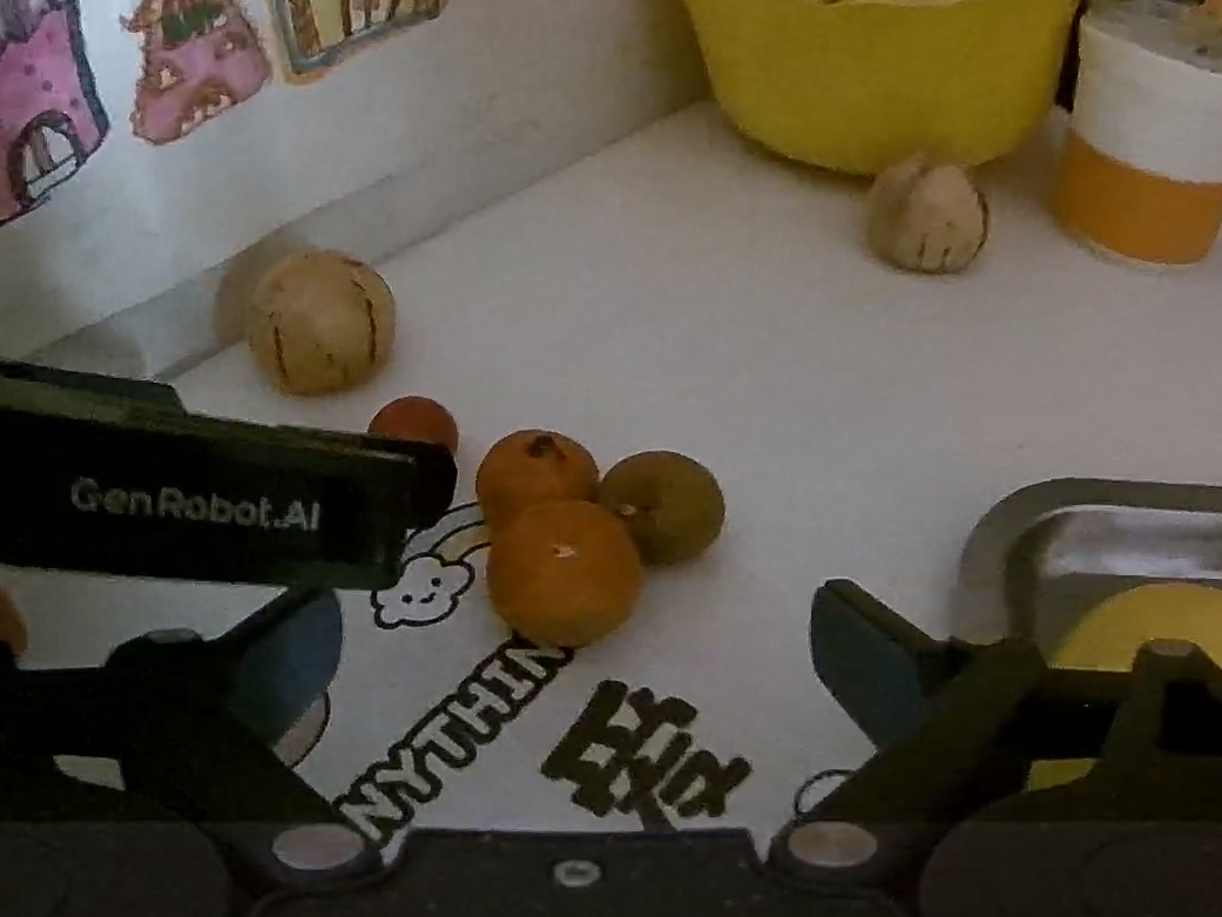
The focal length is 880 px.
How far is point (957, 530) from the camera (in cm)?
20.8
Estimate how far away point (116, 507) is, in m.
0.100
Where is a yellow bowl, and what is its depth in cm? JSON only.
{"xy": [873, 90], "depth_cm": 31.4}
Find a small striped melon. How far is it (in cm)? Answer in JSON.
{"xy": [929, 216], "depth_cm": 29.1}
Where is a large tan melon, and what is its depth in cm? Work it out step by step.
Position in the image: (322, 325)
Edge pixels: (244, 323), (396, 323)
Apparent span = 396 - 244 = 152 px
True span ≈ 4.7 cm
Depth = focal length * true span / apparent span = 880 * 4.7 / 152 = 27.2 cm
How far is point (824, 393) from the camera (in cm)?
25.5
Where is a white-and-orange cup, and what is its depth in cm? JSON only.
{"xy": [1149, 161], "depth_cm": 28.1}
